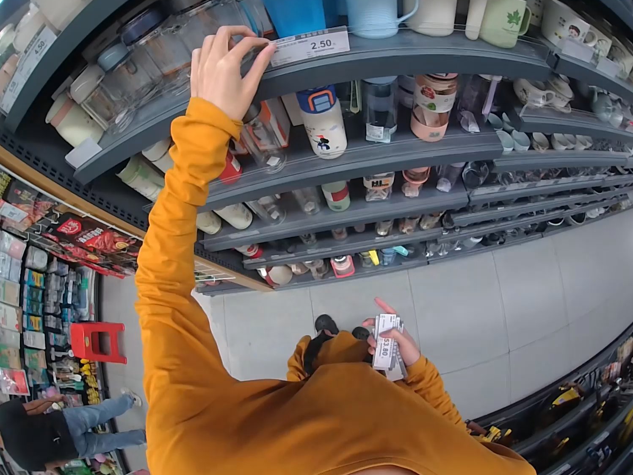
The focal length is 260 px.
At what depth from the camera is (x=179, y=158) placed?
24.3cm

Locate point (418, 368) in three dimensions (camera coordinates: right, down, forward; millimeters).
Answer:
(187, 238, 406)

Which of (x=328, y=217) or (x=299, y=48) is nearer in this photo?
(x=299, y=48)

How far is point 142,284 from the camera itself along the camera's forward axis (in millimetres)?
268

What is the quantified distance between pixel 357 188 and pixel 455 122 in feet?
1.16

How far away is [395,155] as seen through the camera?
511 millimetres

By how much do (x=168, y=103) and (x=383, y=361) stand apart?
568mm

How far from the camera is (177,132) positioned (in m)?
0.24

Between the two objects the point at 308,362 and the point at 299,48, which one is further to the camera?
the point at 308,362

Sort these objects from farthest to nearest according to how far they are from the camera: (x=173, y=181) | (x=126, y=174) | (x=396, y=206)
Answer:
(x=396, y=206)
(x=126, y=174)
(x=173, y=181)

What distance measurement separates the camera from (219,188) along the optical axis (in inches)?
21.53

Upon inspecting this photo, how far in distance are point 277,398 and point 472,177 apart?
0.79m

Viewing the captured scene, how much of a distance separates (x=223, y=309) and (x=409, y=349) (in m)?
1.46

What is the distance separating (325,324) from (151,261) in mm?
1320

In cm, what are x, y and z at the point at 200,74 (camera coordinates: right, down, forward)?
(-12.6, -17.7, 22.1)

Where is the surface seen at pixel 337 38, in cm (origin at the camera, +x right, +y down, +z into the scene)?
(2.5, -24.3, 24.9)

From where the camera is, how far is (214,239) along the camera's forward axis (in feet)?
2.71

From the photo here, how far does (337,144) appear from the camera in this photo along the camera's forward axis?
0.48 m

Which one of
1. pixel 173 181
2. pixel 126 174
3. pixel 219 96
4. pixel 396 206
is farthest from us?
pixel 396 206

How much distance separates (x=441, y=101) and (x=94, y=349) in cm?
293.8

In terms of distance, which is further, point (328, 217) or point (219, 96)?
point (328, 217)

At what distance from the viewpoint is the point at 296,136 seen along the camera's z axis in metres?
0.56

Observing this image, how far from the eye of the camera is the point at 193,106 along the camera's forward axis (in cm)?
23.9
